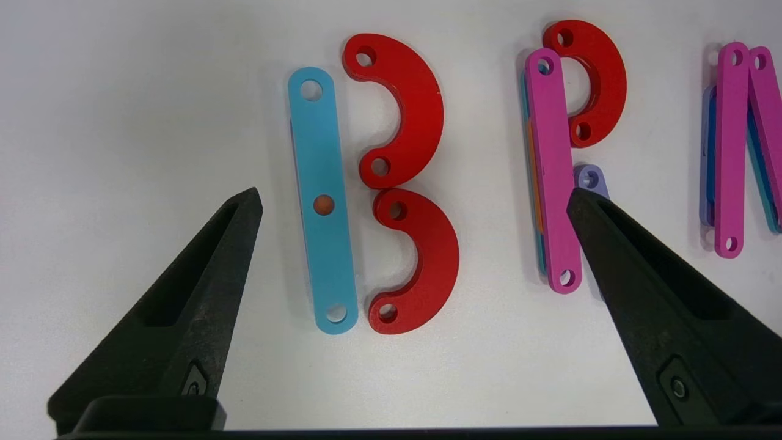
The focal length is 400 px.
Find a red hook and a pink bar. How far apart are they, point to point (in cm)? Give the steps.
Red hook: at (398, 69), depth ≈ 18.6 cm
Pink bar: at (544, 83), depth ≈ 20.2 cm
Difference in the image plane ≈ 7.6 cm
Depth difference = 20.2 − 18.6 = 1.6 cm
Distance = √(difference in the image plane² + depth difference²) = √(7.6² + 1.6²) = 7.8 cm
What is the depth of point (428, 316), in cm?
19.9
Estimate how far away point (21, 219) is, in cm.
15.7
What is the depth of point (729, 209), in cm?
24.2
